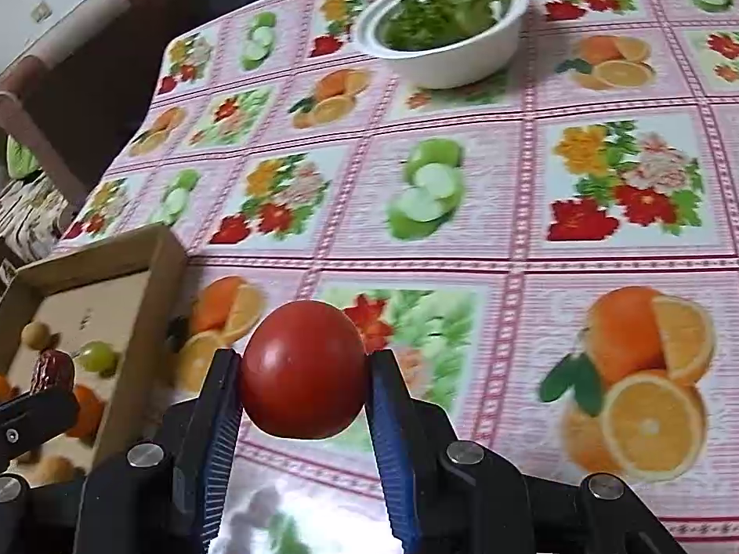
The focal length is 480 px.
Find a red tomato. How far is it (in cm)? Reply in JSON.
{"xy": [302, 377], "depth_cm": 10.5}
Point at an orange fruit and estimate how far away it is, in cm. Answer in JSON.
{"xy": [650, 419], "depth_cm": 14.5}
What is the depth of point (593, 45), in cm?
30.8
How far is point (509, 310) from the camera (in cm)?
21.4
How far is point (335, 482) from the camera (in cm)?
19.7
